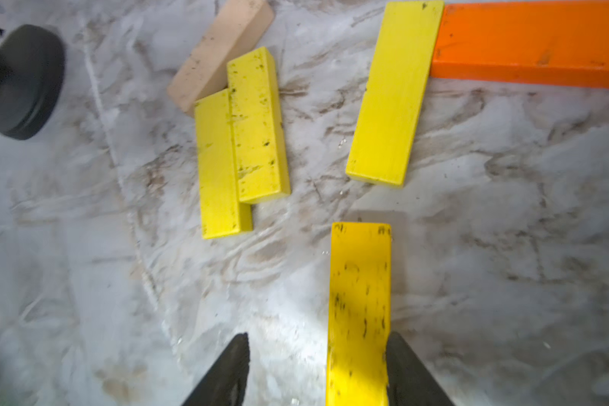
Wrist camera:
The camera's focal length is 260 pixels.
(1) What is the distance between the camera and the yellow plank at (x=389, y=93) (centimeters)? Answer in a sentence.
Solution: The yellow plank at (x=389, y=93) has a depth from the camera of 13.1 cm.
(2) Ignore everything else; how wide is the yellow plank at (x=389, y=93) (centimeters)? Answer in a sentence.
Solution: A gripper closing on the yellow plank at (x=389, y=93) needs an opening of about 2.9 cm.
(3) distance camera the orange plank at (x=550, y=42)
I need it in centimeters. Answer in a sentence.
Solution: The depth of the orange plank at (x=550, y=42) is 11.1 cm.
(4) Can u tell how long the yellow plank at (x=389, y=93) is
I need it in centimeters. Answer in a sentence.
Solution: The maximum extent of the yellow plank at (x=389, y=93) is roughly 9.0 cm.
